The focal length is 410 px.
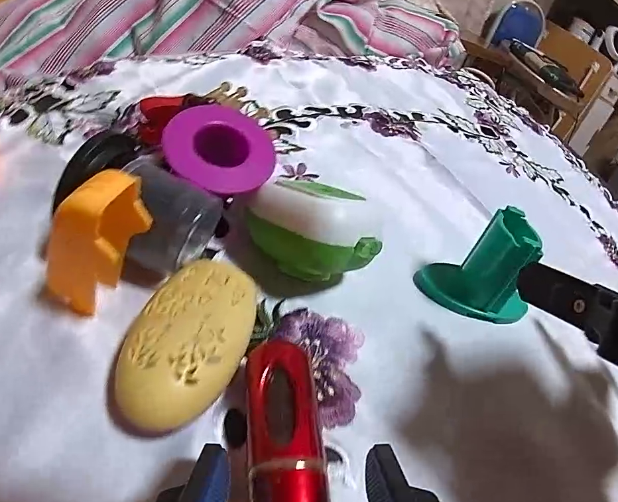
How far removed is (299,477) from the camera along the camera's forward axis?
0.344 feet

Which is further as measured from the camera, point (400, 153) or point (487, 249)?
point (400, 153)

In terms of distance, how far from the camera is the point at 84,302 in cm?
14.8

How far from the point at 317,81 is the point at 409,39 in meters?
0.279

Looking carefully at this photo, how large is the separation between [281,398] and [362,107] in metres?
0.331

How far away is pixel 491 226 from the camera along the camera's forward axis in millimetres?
201

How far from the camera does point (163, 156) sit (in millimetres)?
177

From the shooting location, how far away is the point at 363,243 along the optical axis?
175 mm

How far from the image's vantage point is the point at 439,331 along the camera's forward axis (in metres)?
0.199

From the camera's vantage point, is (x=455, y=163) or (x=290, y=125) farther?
(x=455, y=163)

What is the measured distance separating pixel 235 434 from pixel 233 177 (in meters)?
0.113

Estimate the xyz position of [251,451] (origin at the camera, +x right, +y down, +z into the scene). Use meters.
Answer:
(-0.018, 0.063, 0.116)

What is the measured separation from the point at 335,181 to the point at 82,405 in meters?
0.207

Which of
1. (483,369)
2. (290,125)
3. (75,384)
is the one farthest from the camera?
(290,125)

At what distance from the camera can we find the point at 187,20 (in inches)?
19.34

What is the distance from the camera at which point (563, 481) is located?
0.490 ft

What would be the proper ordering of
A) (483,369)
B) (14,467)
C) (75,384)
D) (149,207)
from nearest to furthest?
(14,467) < (75,384) < (149,207) < (483,369)

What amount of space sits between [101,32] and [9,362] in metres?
0.523

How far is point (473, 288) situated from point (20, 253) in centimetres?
23.8

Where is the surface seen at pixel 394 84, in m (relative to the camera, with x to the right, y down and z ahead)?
(0.104, -0.212, 0.472)

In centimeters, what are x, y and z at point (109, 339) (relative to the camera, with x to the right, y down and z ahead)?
(-8.1, 3.3, 14.9)

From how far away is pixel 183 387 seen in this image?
0.393 ft

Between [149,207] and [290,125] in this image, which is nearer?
[149,207]
